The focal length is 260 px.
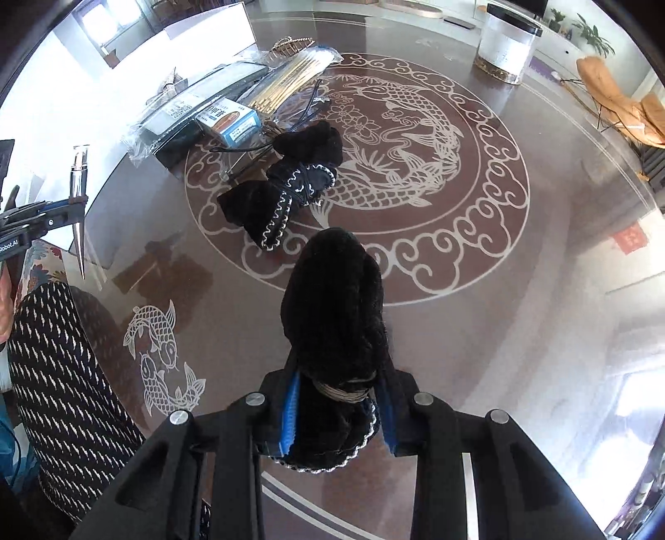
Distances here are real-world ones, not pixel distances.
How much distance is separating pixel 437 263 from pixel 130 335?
279mm

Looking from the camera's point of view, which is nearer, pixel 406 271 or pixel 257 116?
pixel 406 271

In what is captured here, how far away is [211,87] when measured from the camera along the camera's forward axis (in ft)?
0.672

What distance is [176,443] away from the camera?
0.052 m

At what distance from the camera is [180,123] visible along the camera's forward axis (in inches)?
7.74

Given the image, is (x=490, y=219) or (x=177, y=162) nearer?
(x=490, y=219)

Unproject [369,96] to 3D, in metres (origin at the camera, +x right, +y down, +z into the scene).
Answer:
(0.035, -0.204, 0.220)

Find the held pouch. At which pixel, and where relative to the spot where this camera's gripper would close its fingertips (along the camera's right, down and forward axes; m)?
[335,308], offset (-0.002, -0.028, -0.032)

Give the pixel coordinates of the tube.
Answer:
(77, 191)

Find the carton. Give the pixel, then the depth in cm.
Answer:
(231, 121), 19.9 cm

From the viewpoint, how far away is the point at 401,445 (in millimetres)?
62

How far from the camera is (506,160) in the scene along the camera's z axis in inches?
7.41

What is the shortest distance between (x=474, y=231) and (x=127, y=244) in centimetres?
33.8

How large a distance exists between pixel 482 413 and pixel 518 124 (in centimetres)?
30.9

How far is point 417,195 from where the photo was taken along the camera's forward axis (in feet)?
0.611

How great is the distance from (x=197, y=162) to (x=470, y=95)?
325 mm

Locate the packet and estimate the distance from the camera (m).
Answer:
(195, 104), 0.198 m

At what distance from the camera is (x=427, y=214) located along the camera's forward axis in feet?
0.596

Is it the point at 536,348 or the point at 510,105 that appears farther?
the point at 510,105

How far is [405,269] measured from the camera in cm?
17.4

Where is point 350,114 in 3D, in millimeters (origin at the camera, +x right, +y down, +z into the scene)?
(13, -169, 214)
